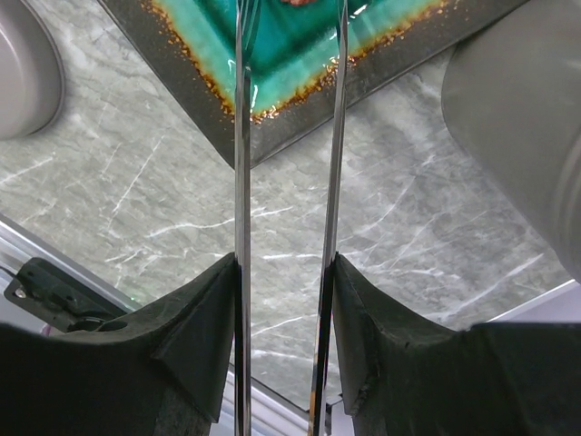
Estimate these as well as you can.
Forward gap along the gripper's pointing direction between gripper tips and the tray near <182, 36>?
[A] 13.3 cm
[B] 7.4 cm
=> [A]
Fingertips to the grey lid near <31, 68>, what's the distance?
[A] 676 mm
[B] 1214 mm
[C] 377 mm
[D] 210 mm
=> [D]
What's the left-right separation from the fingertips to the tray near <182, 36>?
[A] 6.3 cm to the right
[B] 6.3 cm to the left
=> [B]
